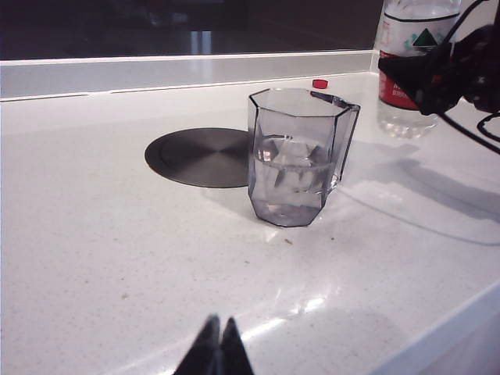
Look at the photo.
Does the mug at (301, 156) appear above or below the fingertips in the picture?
above
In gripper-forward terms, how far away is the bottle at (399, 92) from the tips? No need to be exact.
~31cm
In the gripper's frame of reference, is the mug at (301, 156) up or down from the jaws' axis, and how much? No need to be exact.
down: 3cm
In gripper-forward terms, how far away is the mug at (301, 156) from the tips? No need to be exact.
~18cm
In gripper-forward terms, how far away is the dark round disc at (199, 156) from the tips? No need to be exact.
~32cm
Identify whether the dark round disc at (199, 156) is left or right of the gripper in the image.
left
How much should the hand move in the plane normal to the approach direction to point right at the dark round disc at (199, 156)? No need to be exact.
left: 6cm, down: 9cm
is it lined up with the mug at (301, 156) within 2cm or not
no
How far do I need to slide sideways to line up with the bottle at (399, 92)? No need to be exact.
right: 15cm
